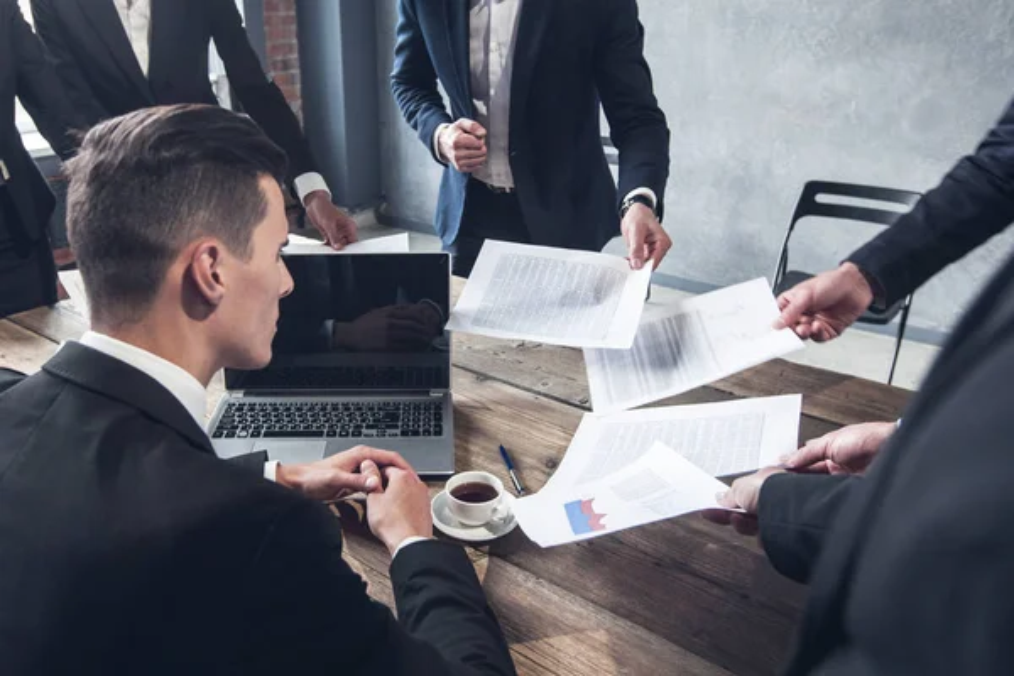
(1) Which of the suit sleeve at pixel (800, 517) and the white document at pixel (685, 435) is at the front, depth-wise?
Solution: the suit sleeve
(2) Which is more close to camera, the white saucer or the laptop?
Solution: the white saucer
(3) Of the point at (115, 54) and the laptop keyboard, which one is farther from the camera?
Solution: the point at (115, 54)
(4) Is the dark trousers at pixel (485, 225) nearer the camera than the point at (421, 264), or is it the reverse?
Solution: the point at (421, 264)
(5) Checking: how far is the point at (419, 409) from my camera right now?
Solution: 6.0 feet
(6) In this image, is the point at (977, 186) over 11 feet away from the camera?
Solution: no
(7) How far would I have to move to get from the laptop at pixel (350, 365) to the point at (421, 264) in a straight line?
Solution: 0.6 feet
